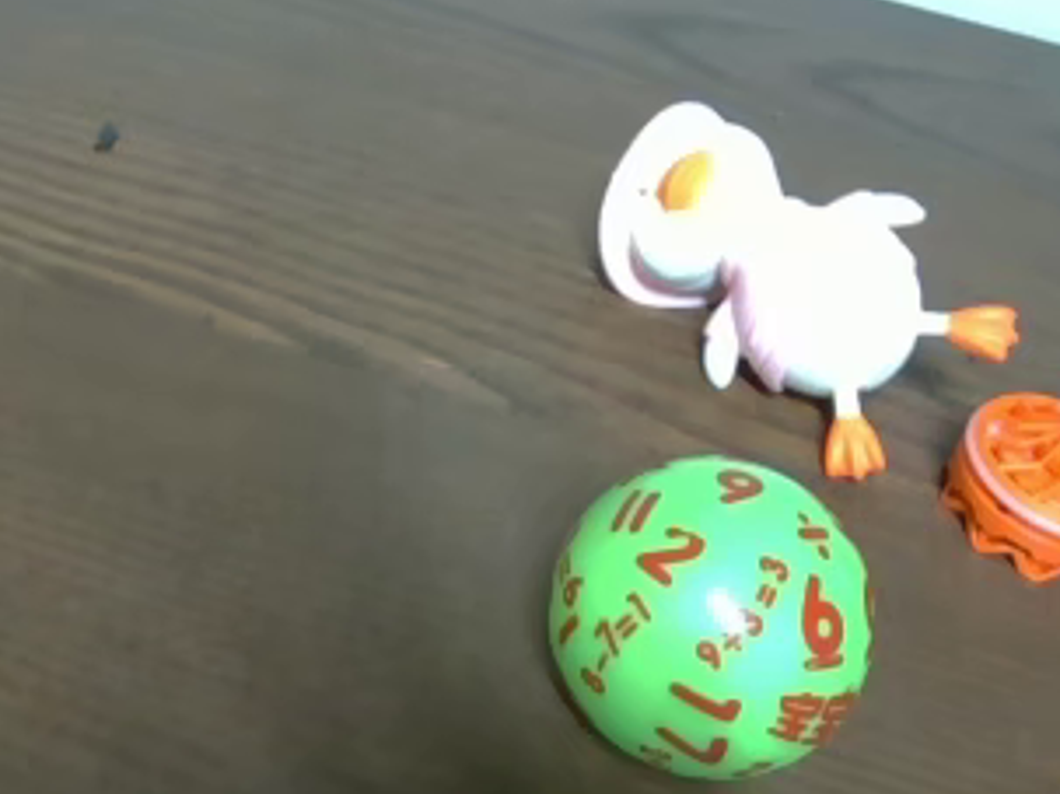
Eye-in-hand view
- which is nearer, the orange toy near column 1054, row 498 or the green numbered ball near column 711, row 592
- the green numbered ball
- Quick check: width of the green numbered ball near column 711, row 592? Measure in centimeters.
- 6.1 centimeters
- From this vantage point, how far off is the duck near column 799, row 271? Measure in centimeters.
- 32.2 centimeters
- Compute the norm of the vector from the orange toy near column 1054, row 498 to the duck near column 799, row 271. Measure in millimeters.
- 91 millimeters
